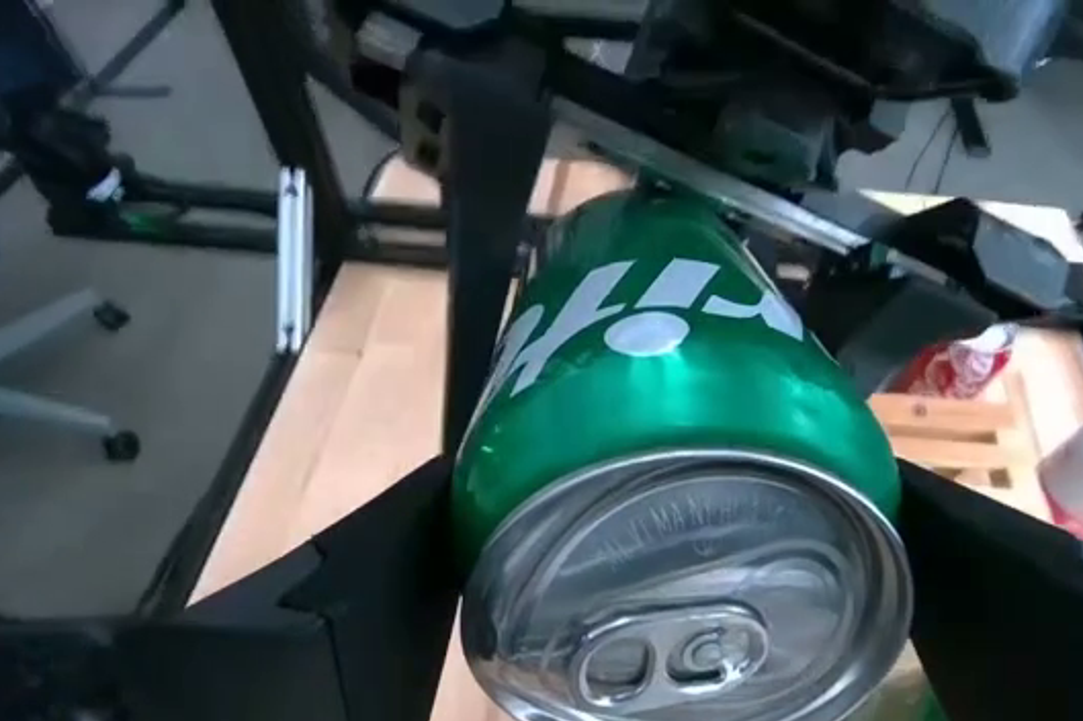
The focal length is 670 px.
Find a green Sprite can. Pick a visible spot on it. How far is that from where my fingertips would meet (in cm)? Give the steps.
Where the fingertips would meet: pixel (687, 480), depth ≈ 10.9 cm
Green Sprite can: pixel (676, 500), depth ≈ 7.8 cm
Forward = object depth − fingertip depth = 7.8 − 10.9 = -3.1 cm
Right of the fingertips ≈ -0.4 cm
Down from the fingertips ≈ -0.3 cm
Straight-line distance = √(forward² + right² + down²) = √((-3.1)² + (-0.4)² + (-0.3)²) = 3.1 cm
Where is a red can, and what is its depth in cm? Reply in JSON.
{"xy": [959, 367], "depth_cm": 47.6}
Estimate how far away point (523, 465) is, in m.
0.080
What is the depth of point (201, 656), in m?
0.045
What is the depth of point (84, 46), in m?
2.386
